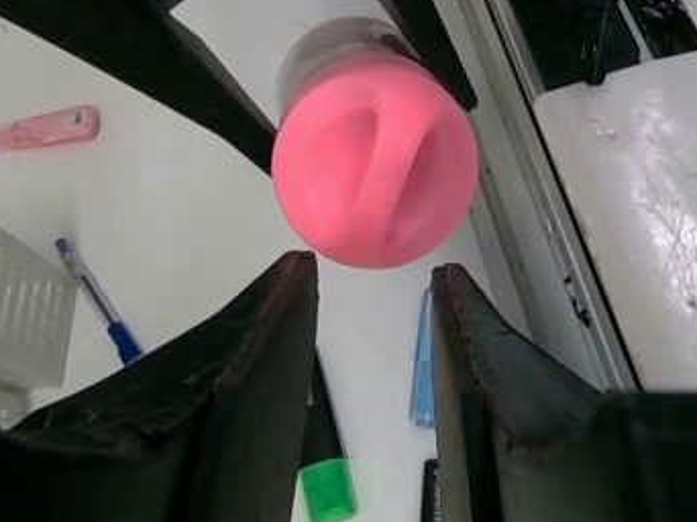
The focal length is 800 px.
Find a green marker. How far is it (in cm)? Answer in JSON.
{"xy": [327, 476], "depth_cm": 45.1}
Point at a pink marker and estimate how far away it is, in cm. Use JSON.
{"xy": [72, 125], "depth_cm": 60.1}
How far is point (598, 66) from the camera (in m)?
0.545
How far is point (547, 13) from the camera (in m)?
0.576
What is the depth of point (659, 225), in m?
0.498
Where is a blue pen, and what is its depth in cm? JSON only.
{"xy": [119, 333], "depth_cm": 52.4}
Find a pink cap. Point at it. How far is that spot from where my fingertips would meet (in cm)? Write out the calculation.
Where the fingertips would meet: at (368, 278), depth ≈ 14.9 cm
Pink cap: at (376, 149), depth ≈ 15.2 cm
Ahead = object depth - fingertip depth = 15.2 - 14.9 = 0.3 cm
Right of the fingertips ≈ 0.1 cm
Down from the fingertips ≈ -2.4 cm
Total distance = √(ahead² + right² + down²) = √(0.3² + 0.1² + (-2.4)²) = 2.4 cm
